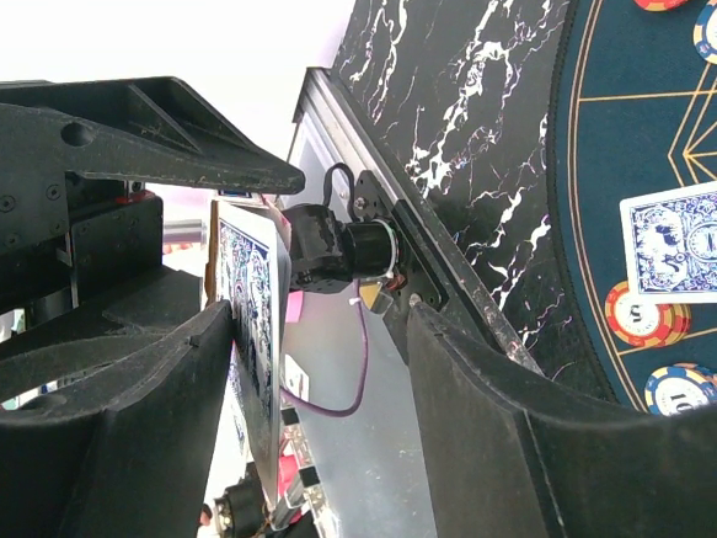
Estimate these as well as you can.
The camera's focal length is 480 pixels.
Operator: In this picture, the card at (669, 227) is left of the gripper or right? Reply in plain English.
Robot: Going by the photo, right.
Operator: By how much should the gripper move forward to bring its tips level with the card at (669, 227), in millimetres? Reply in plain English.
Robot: It's 104 millimeters.
